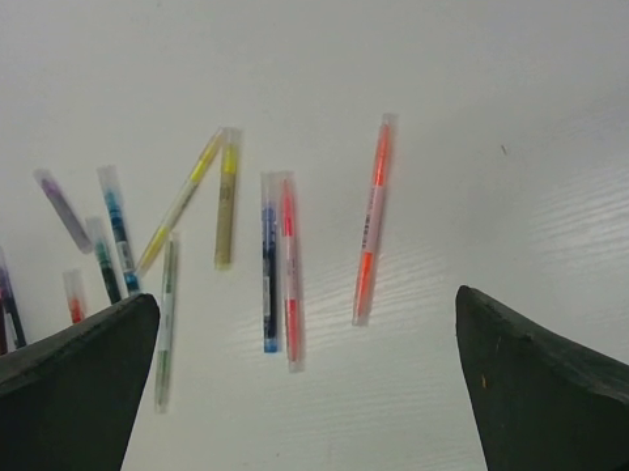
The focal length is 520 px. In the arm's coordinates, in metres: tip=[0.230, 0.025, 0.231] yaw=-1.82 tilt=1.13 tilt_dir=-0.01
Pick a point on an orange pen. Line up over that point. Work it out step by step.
Orange pen: pixel (389, 121)
Spot straight below the gripper: (462, 321)
Offset right in the image ~ -0.042 m
Offset up in the image ~ 0.145 m
Image right, in the arm's axes = (cos(yaw), sin(yaw)) = (cos(-1.82), sin(-1.82)) = (-0.247, -0.969)
Image up, in the arm's axes = (-sin(yaw), cos(yaw)) = (0.969, -0.247)
Move = offset right * image right + offset up * image up = -0.042 * (-0.247, -0.969) + 0.145 * (0.969, -0.247) = (0.151, 0.005) m
Goal = tip + move = (0.230, 0.025) + (0.151, 0.005) = (0.381, 0.030) m
Distance to move = sqrt(0.151**2 + 0.005**2) = 0.151 m
Already lined up (within 0.02 m)? 0.151 >= 0.02, so no
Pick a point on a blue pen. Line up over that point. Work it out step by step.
Blue pen: pixel (270, 178)
Spot straight below the gripper: (462, 321)
Offset right in the image ~ -0.143 m
Offset up in the image ~ 0.116 m
Image right, in the arm's axes = (cos(yaw), sin(yaw)) = (cos(-1.82), sin(-1.82)) = (-0.247, -0.969)
Image up, in the arm's axes = (-sin(yaw), cos(yaw)) = (0.969, -0.247)
Move = offset right * image right + offset up * image up = -0.143 * (-0.247, -0.969) + 0.116 * (0.969, -0.247) = (0.148, 0.110) m
Goal = tip + move = (0.230, 0.025) + (0.148, 0.110) = (0.378, 0.135) m
Distance to move = sqrt(0.148**2 + 0.110**2) = 0.184 m
Already lined up (within 0.02 m)? 0.184 >= 0.02, so no
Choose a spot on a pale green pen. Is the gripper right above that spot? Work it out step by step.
Pale green pen: pixel (170, 257)
Spot straight below the gripper: (462, 321)
Offset right in the image ~ -0.242 m
Offset up in the image ~ 0.060 m
Image right, in the arm's axes = (cos(yaw), sin(yaw)) = (cos(-1.82), sin(-1.82)) = (-0.247, -0.969)
Image up, in the arm's axes = (-sin(yaw), cos(yaw)) = (0.969, -0.247)
Move = offset right * image right + offset up * image up = -0.242 * (-0.247, -0.969) + 0.060 * (0.969, -0.247) = (0.118, 0.220) m
Goal = tip + move = (0.230, 0.025) + (0.118, 0.220) = (0.348, 0.245) m
Distance to move = sqrt(0.118**2 + 0.220**2) = 0.250 m
Lined up (within 0.02 m)? 0.250 >= 0.02, so no
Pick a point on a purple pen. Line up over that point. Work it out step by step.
Purple pen: pixel (72, 221)
Spot straight below the gripper: (462, 321)
Offset right in the image ~ -0.371 m
Offset up in the image ~ 0.106 m
Image right, in the arm's axes = (cos(yaw), sin(yaw)) = (cos(-1.82), sin(-1.82)) = (-0.247, -0.969)
Image up, in the arm's axes = (-sin(yaw), cos(yaw)) = (0.969, -0.247)
Move = offset right * image right + offset up * image up = -0.371 * (-0.247, -0.969) + 0.106 * (0.969, -0.247) = (0.194, 0.333) m
Goal = tip + move = (0.230, 0.025) + (0.194, 0.333) = (0.424, 0.358) m
Distance to move = sqrt(0.194**2 + 0.333**2) = 0.385 m
Already lined up (within 0.02 m)? 0.385 >= 0.02, so no
